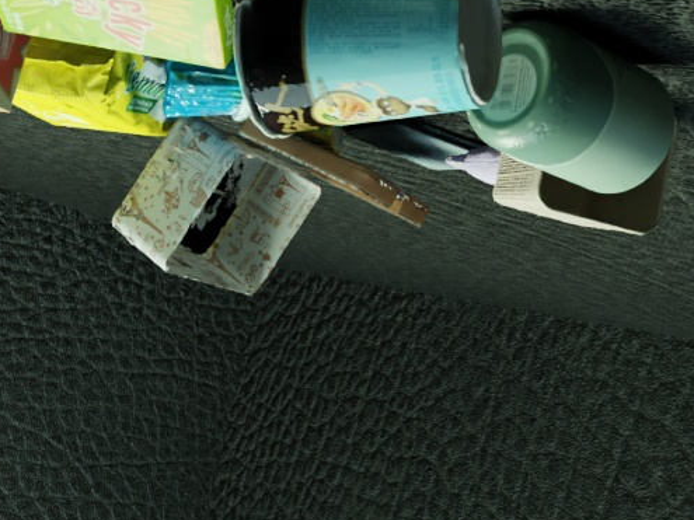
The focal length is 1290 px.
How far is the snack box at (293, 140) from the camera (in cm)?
121.0
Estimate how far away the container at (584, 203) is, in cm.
92.0
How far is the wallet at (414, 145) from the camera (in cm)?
118.4
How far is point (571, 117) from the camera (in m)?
0.736
